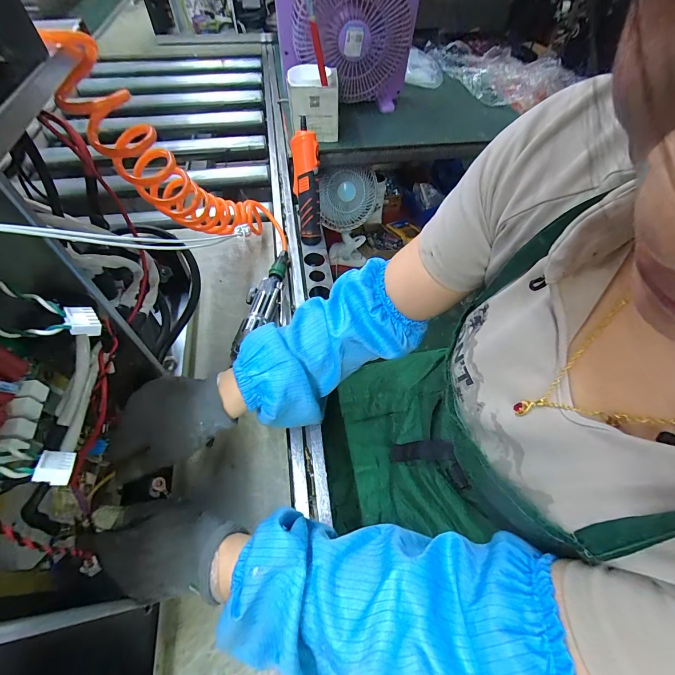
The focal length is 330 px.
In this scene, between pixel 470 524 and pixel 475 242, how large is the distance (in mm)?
336

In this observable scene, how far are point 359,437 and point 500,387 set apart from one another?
0.346 metres

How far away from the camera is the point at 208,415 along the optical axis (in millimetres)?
313

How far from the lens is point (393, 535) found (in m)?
0.259

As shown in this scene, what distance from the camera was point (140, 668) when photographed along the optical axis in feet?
0.994

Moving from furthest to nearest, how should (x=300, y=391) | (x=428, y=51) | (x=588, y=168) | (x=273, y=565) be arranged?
(x=428, y=51)
(x=300, y=391)
(x=273, y=565)
(x=588, y=168)

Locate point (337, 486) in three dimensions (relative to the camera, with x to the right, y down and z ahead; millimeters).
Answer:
(0, 238, 524)

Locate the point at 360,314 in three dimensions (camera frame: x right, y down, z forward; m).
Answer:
(0.024, -0.024, 0.338)

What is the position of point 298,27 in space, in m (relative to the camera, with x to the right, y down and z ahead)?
(-0.087, -0.678, 0.709)

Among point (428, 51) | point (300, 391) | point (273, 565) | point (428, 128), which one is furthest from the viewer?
point (428, 51)

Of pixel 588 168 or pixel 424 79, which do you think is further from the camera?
pixel 424 79

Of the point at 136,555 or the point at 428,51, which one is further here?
the point at 428,51

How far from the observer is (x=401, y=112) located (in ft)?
2.886

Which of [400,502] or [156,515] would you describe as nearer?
[156,515]

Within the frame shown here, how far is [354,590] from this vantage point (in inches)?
8.98

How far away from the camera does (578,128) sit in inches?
7.74

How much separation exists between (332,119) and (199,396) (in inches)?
26.96

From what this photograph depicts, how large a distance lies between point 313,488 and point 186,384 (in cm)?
19.2

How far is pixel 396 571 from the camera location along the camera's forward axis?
0.219 metres

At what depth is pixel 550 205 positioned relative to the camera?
0.205m

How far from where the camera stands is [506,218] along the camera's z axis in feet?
0.740

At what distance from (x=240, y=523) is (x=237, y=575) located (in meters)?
0.116

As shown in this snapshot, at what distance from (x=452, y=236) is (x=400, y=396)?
32.4cm
